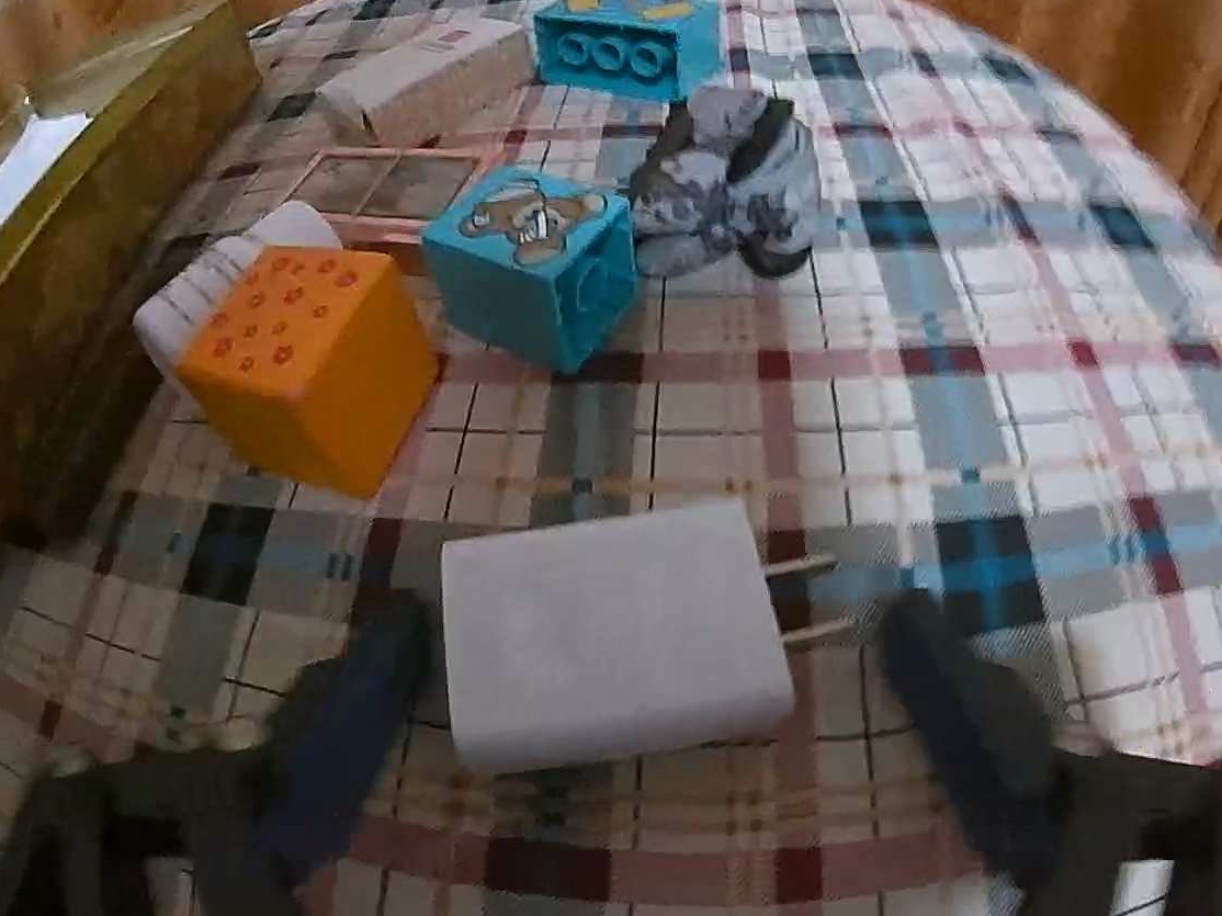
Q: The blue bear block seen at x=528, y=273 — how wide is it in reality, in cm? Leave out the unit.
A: 5.3
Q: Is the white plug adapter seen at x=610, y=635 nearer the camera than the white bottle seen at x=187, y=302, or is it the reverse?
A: white plug adapter
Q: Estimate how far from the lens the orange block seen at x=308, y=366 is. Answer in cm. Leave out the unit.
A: 11.2
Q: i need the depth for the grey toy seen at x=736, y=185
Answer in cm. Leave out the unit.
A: 15.3
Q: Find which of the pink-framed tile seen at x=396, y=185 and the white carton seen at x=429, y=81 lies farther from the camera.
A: white carton
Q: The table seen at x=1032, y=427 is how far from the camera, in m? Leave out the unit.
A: 0.137
